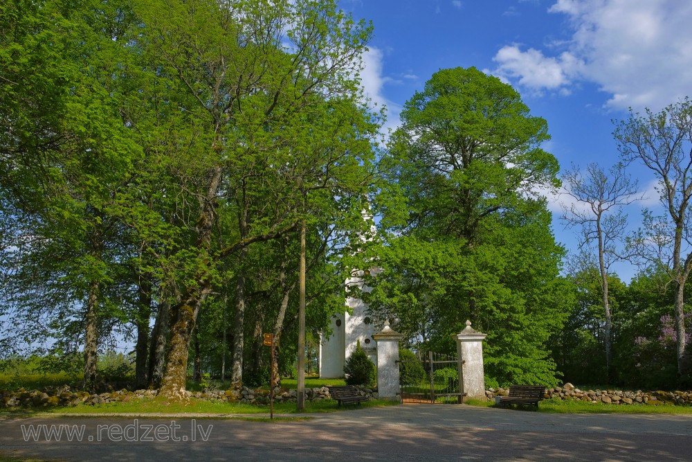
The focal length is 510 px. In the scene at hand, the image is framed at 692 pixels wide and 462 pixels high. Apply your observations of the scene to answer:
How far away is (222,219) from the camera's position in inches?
985

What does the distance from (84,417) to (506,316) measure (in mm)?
16935

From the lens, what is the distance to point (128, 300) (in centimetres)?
2238

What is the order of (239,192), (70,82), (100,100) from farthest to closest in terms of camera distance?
(239,192) → (100,100) → (70,82)

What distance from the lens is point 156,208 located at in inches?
848

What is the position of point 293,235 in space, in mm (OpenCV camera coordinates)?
(-2551, 203, 25016)

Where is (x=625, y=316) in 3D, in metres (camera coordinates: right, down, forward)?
(19.19, 5.88, 35.12)

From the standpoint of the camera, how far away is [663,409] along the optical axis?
56.0 feet

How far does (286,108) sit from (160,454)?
47.1 feet

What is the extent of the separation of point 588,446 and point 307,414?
27.4 feet

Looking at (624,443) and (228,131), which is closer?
(624,443)

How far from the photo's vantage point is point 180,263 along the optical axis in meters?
18.4

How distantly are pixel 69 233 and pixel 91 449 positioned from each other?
7.09 metres

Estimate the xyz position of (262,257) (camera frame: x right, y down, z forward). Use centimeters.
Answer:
(-442, 139, 2717)

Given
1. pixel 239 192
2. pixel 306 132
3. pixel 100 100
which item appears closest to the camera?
pixel 100 100

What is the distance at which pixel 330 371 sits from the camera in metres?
44.9

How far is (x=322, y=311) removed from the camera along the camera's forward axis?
29891mm

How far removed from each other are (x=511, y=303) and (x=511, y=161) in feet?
23.6

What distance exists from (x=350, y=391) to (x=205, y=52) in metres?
13.7

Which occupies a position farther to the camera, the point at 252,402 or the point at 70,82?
the point at 252,402

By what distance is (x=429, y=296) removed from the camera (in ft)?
83.1

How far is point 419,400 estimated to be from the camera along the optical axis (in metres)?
19.8

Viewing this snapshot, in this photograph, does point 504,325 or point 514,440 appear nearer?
point 514,440
